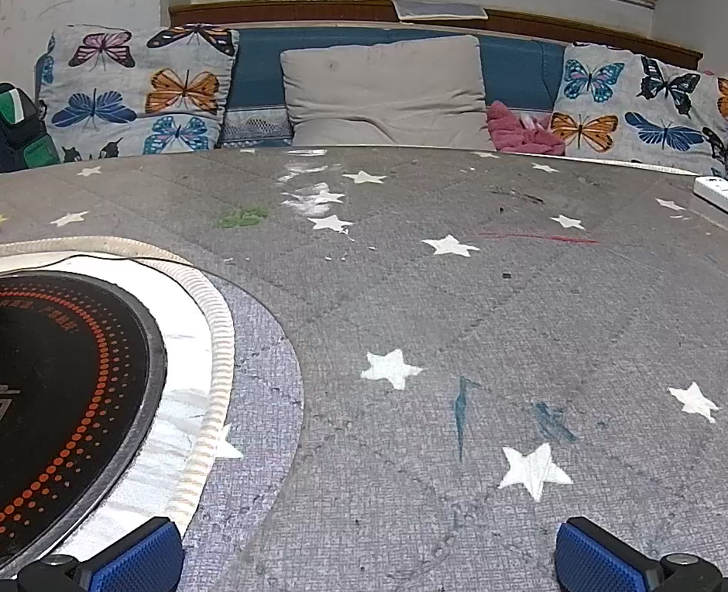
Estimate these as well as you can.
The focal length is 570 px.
From this vantage point, how far off is the spot at pixel column 181, row 559?
=> 13.0 cm
Tell me how far into the scene the spot at pixel column 701, row 14 sits, measured from the camera.
=> 191.8 cm
Estimate how far from the lens the spot at pixel column 687, row 431 is.
=> 18.3 cm
Along the viewing direction, how far away is the spot at pixel column 616, row 181?
=> 46.1 cm
